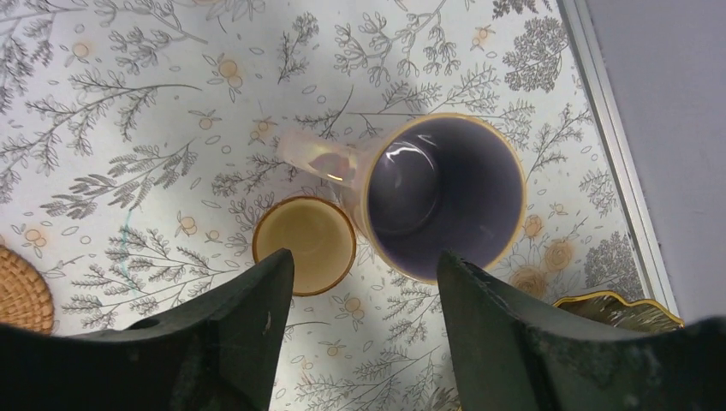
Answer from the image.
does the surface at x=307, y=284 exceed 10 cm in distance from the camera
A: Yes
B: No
A
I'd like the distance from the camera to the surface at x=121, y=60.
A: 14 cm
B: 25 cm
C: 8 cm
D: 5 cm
B
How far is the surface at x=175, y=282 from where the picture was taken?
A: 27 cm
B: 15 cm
A
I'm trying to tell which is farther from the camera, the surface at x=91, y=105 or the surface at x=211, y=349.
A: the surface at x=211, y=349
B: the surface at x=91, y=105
B
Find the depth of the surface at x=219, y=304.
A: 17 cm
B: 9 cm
B
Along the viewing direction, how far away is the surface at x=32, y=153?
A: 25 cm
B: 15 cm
A
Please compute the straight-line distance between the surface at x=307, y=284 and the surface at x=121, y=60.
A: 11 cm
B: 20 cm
B
